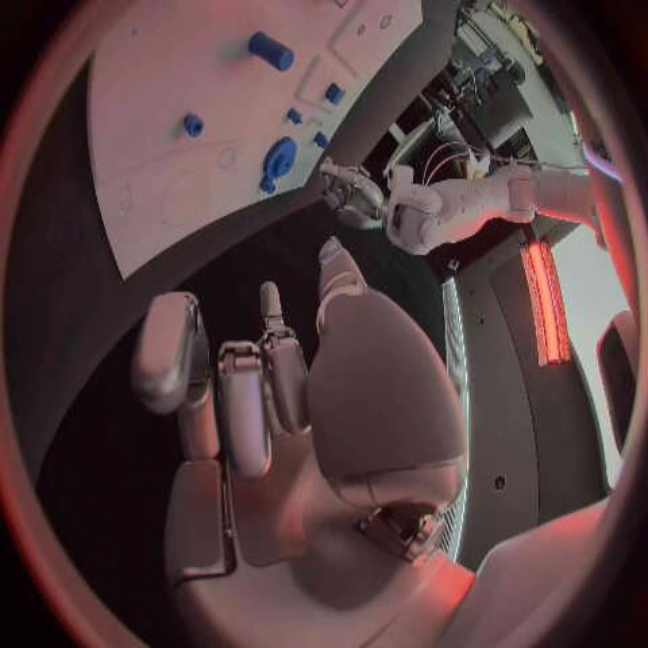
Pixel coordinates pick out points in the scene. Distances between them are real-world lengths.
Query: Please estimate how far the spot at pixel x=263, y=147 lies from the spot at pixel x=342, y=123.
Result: Approximately 7.7 in.
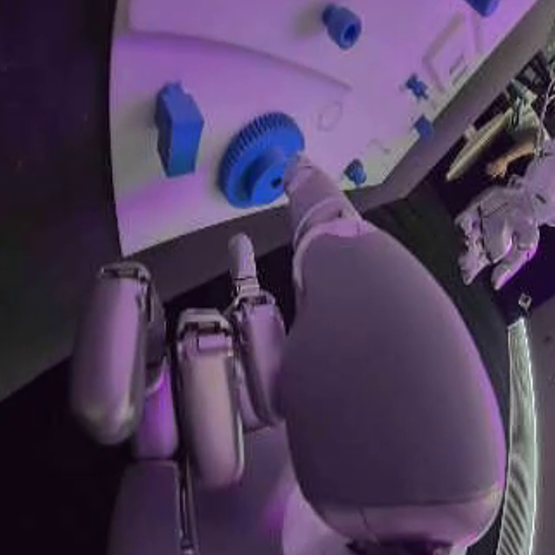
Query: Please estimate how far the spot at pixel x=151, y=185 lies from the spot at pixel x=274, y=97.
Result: Approximately 3.0 in.
